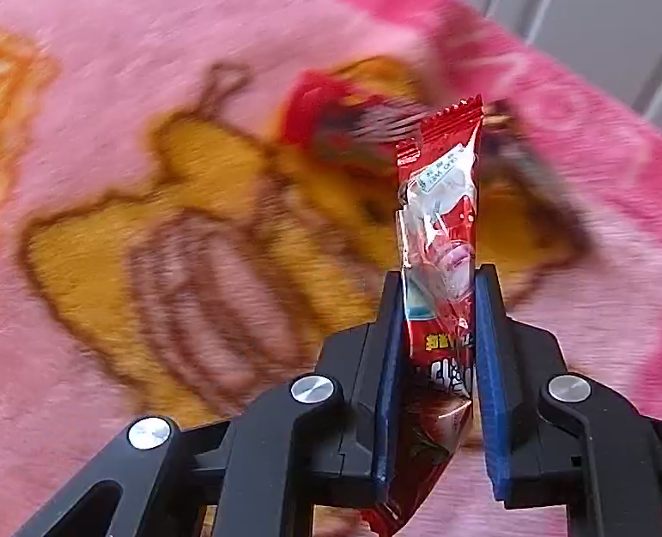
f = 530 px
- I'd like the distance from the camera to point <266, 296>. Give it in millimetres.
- 191 millimetres
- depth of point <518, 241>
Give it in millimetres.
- 213 millimetres
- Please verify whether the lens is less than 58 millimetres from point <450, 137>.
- No
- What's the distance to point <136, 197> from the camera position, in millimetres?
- 207 millimetres
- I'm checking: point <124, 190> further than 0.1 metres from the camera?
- Yes
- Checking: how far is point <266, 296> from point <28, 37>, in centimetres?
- 21.9 centimetres
